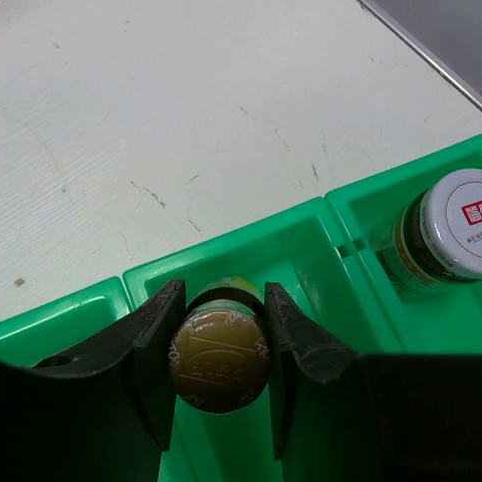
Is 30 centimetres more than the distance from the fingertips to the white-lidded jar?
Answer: yes
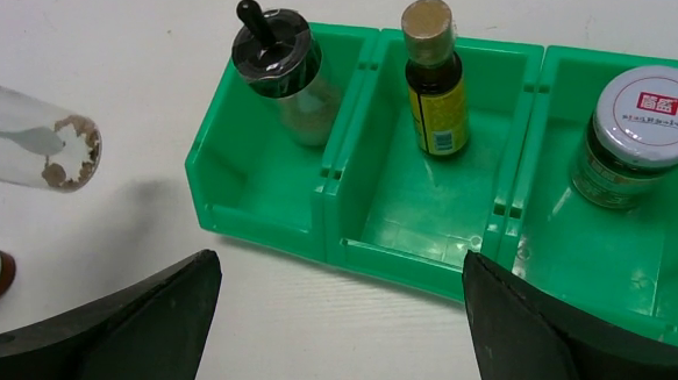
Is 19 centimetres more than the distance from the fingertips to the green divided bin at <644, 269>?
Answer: no
